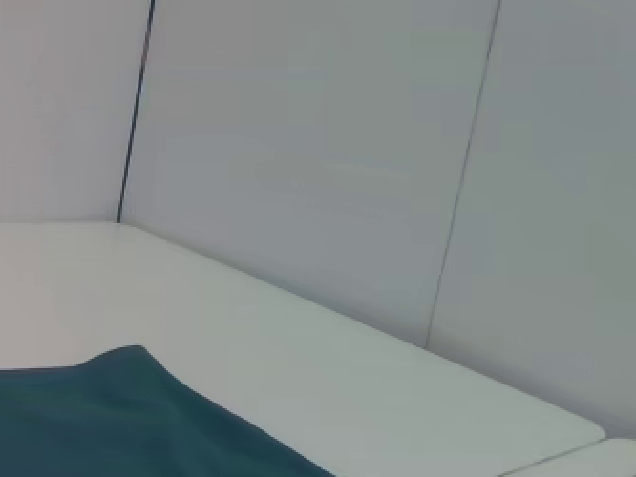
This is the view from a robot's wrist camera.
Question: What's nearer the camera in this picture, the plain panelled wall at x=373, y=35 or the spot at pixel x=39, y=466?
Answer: the spot at pixel x=39, y=466

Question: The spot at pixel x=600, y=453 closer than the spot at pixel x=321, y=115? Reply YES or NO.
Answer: YES

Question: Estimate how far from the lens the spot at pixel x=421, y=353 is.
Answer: 38.6 in

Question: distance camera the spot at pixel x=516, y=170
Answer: 37.5 in

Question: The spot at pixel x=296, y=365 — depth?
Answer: 34.7 in

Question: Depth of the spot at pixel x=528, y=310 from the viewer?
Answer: 37.3 in

